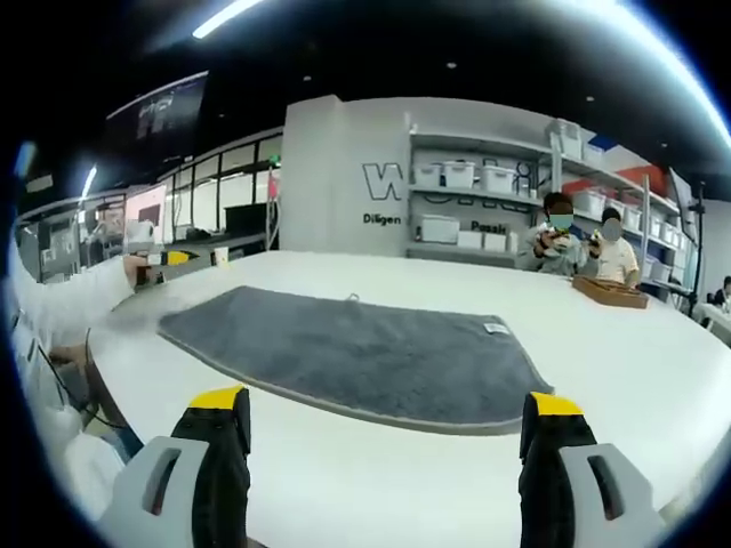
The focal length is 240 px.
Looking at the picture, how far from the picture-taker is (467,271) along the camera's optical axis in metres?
1.01

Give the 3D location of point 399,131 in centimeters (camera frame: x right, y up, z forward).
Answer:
(23.5, 186.1, 250.4)

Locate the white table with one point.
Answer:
(640, 343)

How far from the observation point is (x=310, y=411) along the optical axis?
0.788ft

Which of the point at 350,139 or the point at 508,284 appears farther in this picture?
the point at 350,139

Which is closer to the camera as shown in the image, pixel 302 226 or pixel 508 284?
pixel 508 284

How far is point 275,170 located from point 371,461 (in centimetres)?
386.2

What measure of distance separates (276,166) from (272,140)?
52.1cm

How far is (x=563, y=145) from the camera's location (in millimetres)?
1616

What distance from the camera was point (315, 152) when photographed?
2.62 m

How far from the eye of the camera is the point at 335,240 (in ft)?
9.85

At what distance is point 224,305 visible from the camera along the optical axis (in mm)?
500

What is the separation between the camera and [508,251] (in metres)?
2.25

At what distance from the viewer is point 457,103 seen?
2.25 meters

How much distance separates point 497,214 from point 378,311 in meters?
2.60

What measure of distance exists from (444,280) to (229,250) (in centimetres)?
246.5

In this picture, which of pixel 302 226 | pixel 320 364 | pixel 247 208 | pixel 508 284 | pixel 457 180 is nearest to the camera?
pixel 320 364

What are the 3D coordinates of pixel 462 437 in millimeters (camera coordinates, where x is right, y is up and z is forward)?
(86, -159, 205)
